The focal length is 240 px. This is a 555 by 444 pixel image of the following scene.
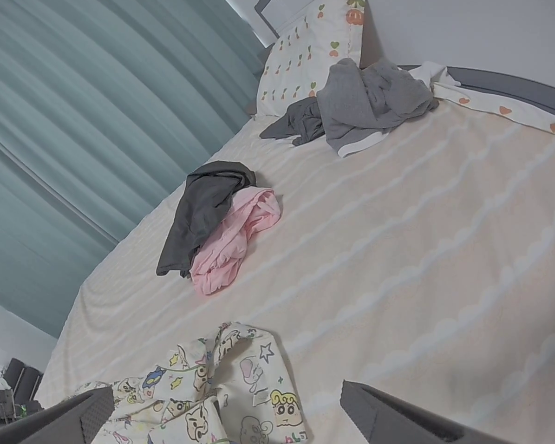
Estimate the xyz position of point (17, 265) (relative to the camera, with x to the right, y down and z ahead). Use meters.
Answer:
(-2.215, 0.268, 1.293)

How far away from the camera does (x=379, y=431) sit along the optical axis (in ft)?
0.199

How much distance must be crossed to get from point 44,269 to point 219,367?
2189mm

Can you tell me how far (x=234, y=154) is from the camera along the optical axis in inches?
38.01

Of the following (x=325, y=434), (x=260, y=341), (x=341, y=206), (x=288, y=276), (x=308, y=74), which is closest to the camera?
(x=325, y=434)

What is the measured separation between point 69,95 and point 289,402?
1.838 metres

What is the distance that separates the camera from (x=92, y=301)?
2.937 feet

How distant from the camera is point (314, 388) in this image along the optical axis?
8.53 inches

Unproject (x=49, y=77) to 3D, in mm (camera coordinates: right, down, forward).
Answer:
(-1306, -999, 985)

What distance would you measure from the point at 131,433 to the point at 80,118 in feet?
5.581

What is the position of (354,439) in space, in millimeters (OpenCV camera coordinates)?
(81, 187, 163)

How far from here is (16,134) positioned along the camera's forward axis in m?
1.007

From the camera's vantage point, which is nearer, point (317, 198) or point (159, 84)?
point (317, 198)

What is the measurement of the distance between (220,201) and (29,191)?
1794 mm

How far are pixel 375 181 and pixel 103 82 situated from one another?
159.4cm

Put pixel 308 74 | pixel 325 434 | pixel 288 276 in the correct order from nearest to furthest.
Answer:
pixel 325 434
pixel 288 276
pixel 308 74

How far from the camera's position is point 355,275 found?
30.0 cm

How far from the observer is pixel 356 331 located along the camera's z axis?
24.4 cm

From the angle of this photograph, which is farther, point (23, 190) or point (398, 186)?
point (23, 190)

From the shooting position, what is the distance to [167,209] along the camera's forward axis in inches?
42.82

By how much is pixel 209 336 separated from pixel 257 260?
0.157 metres

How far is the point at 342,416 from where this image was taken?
18.4 centimetres

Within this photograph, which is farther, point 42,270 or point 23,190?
point 42,270
